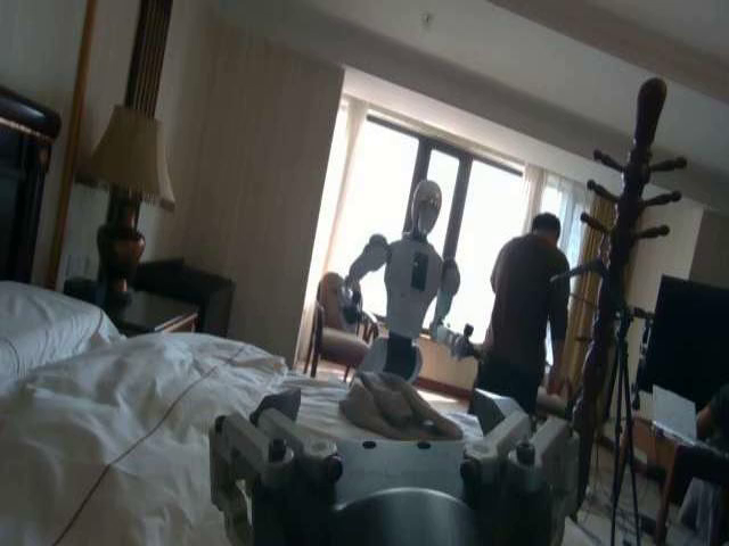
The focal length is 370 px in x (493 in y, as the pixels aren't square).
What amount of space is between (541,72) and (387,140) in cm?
202.4

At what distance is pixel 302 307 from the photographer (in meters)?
3.46

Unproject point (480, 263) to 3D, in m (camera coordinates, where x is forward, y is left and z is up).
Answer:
(4.894, -1.462, 0.136)

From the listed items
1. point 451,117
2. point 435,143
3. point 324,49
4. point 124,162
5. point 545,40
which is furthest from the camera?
point 435,143

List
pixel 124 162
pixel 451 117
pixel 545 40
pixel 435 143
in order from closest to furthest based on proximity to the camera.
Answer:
pixel 124 162, pixel 545 40, pixel 451 117, pixel 435 143

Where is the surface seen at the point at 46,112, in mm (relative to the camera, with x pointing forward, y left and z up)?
(1506, 1323, 506)

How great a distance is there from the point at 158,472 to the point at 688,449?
11.909ft

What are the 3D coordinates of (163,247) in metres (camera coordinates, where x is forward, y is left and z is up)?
(2.875, 1.607, 0.173)

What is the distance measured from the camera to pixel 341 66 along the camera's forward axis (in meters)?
3.38

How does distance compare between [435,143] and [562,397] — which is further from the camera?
[435,143]

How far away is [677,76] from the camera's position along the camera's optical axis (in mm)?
2549

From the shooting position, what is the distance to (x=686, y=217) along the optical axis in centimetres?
404.4

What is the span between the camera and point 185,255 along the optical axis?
3241 mm

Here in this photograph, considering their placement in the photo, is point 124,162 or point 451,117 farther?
point 451,117

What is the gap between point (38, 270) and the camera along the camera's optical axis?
164.9 cm

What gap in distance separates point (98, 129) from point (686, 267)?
208.04 inches

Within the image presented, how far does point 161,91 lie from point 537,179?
4.16 metres

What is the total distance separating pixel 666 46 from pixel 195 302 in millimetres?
3420

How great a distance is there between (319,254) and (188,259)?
1.23 m

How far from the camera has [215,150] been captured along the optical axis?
10.775 feet

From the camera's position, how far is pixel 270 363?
152.4cm

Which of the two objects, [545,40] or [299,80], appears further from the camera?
[299,80]

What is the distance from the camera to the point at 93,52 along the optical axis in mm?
1775
